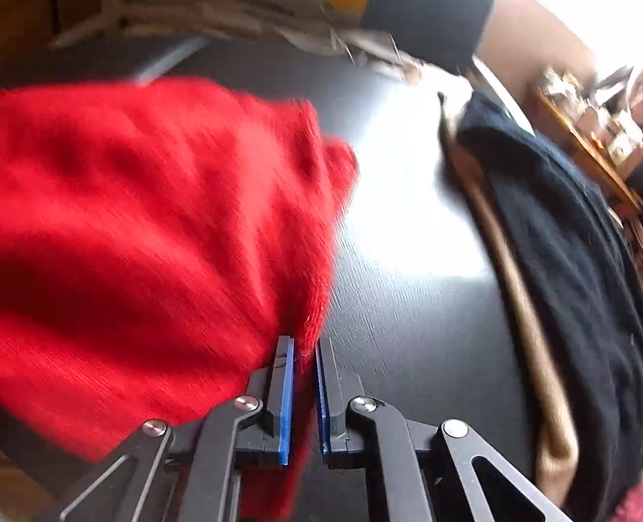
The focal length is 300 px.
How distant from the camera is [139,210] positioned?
0.123 meters

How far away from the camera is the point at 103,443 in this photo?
0.076 meters

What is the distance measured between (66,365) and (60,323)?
0.021 m

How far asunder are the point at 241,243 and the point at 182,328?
1.72 inches

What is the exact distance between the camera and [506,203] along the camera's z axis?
22.4 centimetres

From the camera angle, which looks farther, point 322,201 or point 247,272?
point 322,201

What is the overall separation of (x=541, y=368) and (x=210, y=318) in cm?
20.2

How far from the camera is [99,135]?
0.434 feet

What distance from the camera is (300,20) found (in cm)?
62.0

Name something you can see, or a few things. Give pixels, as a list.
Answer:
- black garment (567,242)

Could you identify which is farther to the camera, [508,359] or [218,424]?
[508,359]

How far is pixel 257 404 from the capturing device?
0.242 feet

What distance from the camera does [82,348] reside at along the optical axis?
9.5 cm

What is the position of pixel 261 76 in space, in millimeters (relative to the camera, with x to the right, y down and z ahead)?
(-66, -213, 291)

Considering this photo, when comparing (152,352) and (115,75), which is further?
(115,75)

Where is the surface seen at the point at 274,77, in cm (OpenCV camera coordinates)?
(-5.0, -21.3, 29.4)

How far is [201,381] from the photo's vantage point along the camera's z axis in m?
0.104

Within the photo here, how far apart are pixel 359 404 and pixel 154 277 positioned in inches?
3.55
